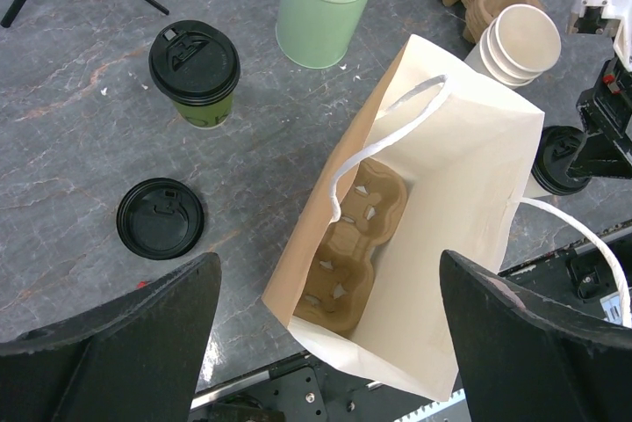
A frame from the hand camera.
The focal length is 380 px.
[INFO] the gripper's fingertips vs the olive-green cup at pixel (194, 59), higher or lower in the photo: lower
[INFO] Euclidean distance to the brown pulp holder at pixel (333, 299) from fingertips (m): 0.334
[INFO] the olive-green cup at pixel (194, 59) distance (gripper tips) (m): 0.319
